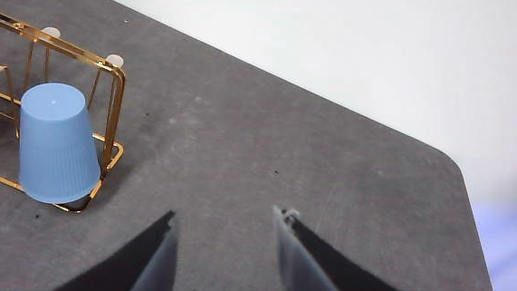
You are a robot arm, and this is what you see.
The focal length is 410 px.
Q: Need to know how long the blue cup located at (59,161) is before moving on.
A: 0.125m or so.
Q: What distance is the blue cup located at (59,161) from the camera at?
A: 0.399m or so.
